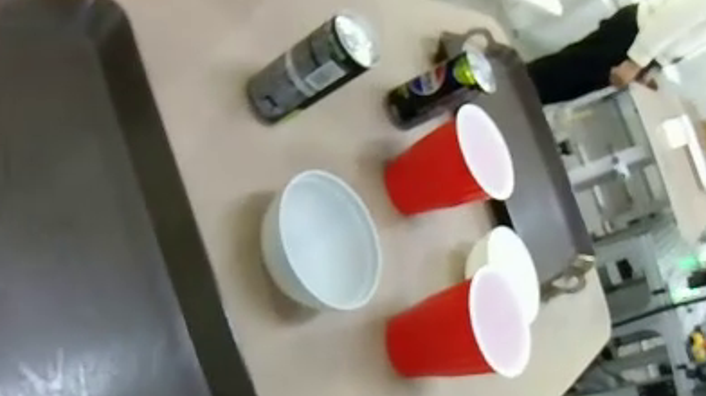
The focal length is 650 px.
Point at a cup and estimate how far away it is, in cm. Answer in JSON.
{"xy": [461, 162], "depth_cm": 57.5}
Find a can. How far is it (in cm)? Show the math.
Location: (337, 53)
Endpoints: (296, 45), (328, 93)
Size in the image = √((328 - 296)² + (93 - 45)²) = 58 px
Actual size ≈ 4.9 cm
Distance = focal length · actual size / size in the image = 650 · 4.9 / 58 = 54.9 cm
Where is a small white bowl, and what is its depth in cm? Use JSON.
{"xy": [321, 242], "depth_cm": 56.3}
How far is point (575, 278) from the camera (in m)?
0.960
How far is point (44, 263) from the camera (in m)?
0.397
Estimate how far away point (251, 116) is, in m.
0.568
